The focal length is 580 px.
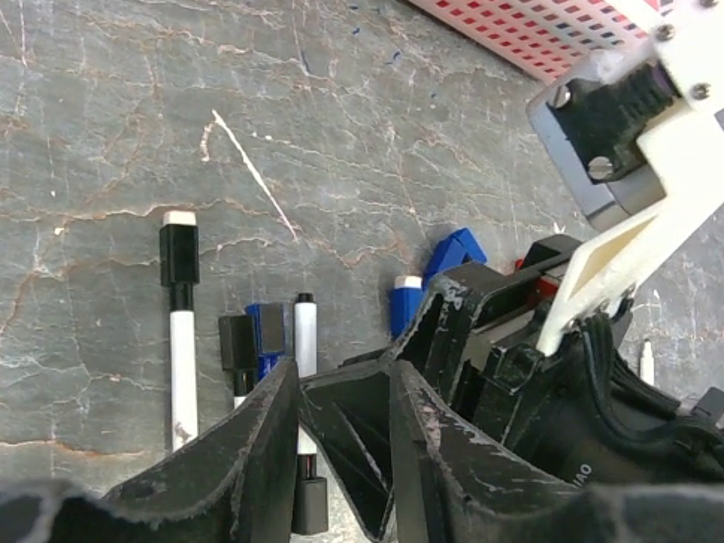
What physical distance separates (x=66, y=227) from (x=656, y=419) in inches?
8.18

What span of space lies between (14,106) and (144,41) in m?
0.062

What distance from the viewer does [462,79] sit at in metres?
0.365

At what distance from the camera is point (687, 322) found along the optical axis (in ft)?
1.569

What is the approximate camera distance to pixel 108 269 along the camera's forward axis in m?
0.222

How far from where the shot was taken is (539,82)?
413 millimetres

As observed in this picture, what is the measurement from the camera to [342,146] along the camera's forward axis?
0.300 meters

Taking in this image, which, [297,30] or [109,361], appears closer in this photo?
[109,361]

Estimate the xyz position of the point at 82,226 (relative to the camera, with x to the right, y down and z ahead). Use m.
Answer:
(-0.106, -0.017, 0.220)

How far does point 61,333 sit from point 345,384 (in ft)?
0.344

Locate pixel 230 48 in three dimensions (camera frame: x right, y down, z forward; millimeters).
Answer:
(-61, -103, 273)

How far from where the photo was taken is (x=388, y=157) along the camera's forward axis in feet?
1.042

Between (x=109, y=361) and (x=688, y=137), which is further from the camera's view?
(x=109, y=361)

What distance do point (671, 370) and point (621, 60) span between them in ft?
1.263

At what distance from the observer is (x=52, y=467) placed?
198 mm

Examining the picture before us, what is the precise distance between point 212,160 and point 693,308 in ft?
1.386

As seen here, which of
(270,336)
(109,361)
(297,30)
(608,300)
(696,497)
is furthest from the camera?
(297,30)

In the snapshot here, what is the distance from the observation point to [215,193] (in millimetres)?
255

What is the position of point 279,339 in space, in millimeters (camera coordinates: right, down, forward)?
(-35, 29, 245)

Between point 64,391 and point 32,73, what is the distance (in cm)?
12.0

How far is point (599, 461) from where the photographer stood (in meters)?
0.150

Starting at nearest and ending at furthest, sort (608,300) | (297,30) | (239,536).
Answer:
(239,536) → (608,300) → (297,30)

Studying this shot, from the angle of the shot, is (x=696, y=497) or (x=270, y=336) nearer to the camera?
(x=696, y=497)
